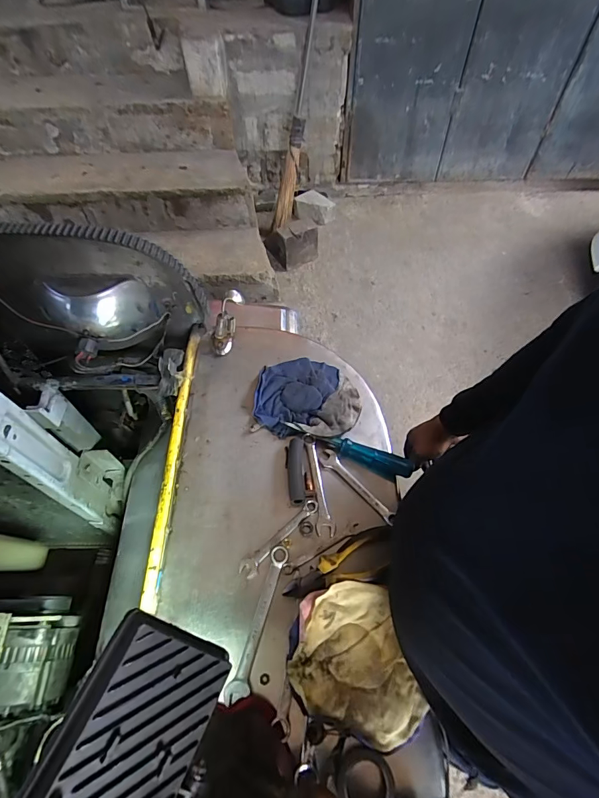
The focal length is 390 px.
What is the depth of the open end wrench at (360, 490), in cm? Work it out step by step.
Edge pixels: (319, 450), (390, 522)
Physical size parallel to the image plane ≈ 14.1 cm
Size in pixels = √((390 − 319)² + (522 − 450)²) = 101 px
Distance = focal length × physical size ÷ size in pixels = 390 × 14.1 ÷ 101 = 54.4 cm
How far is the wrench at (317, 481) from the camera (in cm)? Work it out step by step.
Edge pixels: (313, 441), (325, 537)
Physical size parallel to the image plane ≈ 13.6 cm
Size in pixels = √((325 − 313)² + (537 − 441)²) = 97 px
Distance = focal length × physical size ÷ size in pixels = 390 × 13.6 ÷ 97 = 54.7 cm
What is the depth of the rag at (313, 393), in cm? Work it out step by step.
Edge pixels: (253, 403), (361, 404)
Physical size parallel to the image plane ≈ 17.2 cm
Size in pixels = √((361 − 253)² + (404 − 403)²) = 108 px
Distance = focal length × physical size ÷ size in pixels = 390 × 17.2 ÷ 108 = 62.1 cm
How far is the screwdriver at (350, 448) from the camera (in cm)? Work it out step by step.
Edge pixels: (288, 426), (417, 469)
Physical size parallel to the image plane ≈ 20.1 cm
Size in pixels = √((417 − 288)² + (469 − 426)²) = 136 px
Distance = focal length × physical size ÷ size in pixels = 390 × 20.1 ÷ 136 = 57.6 cm
